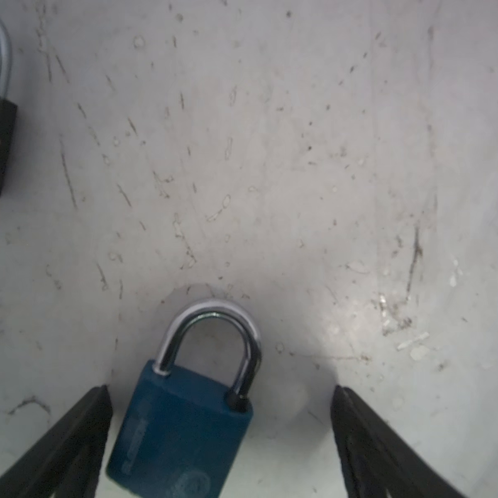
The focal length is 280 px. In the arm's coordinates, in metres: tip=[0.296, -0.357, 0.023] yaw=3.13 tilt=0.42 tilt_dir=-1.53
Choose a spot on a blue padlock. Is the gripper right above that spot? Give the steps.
Blue padlock: at (181, 435)
Spot straight below the gripper: (221, 407)
Gap right in the image ~ -0.012 m
Gap up in the image ~ -0.001 m
Image right, in the arm's axes = (cos(yaw), sin(yaw)) = (cos(3.13), sin(3.13)) = (-1.000, 0.012)
Image up, in the arm's axes = (-sin(yaw), cos(yaw)) = (-0.012, -1.000)
Move = gap right * image right + gap up * image up = -0.012 * (-1.000, 0.012) + (-0.001) * (-0.012, -1.000) = (0.012, 0.001) m
Target = tip + move = (0.296, -0.357) + (0.012, 0.001) = (0.308, -0.356) m
Distance to move = sqrt(0.012**2 + 0.001**2) = 0.012 m
Lined up (within 0.02 m)? 0.012 < 0.02, so yes
